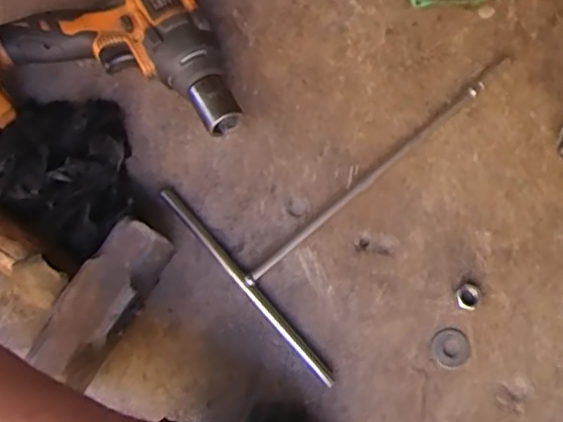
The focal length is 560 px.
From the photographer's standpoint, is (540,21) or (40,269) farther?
(540,21)

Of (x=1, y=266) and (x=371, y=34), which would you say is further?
(x=371, y=34)

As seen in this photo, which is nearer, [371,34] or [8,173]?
[8,173]

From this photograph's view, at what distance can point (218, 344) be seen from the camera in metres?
0.427

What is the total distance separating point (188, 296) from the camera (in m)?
0.436

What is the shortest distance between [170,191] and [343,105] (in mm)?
164

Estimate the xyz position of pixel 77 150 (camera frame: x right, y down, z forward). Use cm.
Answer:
(-15.6, -4.6, 43.0)

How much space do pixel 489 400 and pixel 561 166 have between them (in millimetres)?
202

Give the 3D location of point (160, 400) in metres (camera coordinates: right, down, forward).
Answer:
(-0.090, 0.140, 0.417)

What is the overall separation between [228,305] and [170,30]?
21.6cm

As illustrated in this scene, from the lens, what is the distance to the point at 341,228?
453 mm

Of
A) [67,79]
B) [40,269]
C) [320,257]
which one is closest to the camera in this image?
[40,269]

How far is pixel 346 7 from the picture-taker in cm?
51.8

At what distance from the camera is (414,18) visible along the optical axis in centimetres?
51.5

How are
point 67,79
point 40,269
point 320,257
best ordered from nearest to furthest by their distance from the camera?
point 40,269
point 320,257
point 67,79

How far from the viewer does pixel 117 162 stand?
43.4 centimetres

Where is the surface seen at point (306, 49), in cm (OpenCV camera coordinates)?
(2.2, -14.4, 50.3)

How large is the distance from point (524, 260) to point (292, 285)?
7.35 inches

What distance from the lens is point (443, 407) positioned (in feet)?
1.368

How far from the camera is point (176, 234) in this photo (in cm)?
44.7

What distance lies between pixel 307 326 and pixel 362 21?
0.915 ft

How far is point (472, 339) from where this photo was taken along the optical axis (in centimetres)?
43.3

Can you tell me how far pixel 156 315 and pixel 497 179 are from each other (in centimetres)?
29.8
